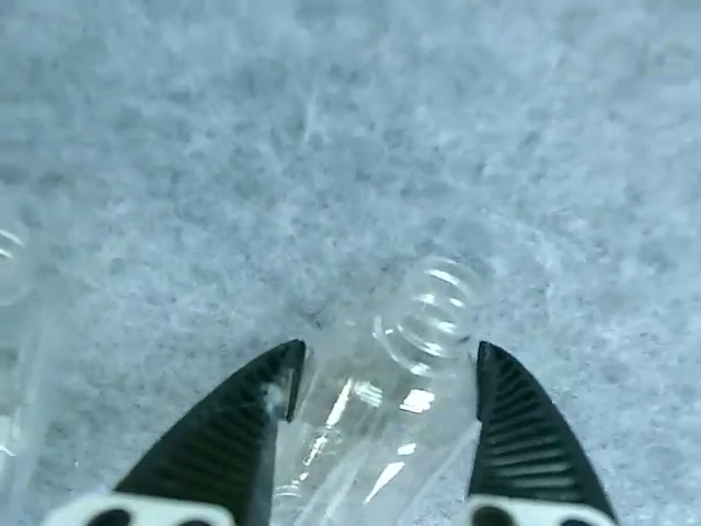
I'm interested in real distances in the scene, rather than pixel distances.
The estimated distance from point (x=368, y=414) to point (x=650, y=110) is 9.9 centimetres.
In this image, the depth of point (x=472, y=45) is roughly 9.5 centimetres.
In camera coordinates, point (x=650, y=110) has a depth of 9.8 centimetres.
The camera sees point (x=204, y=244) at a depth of 12.4 centimetres.
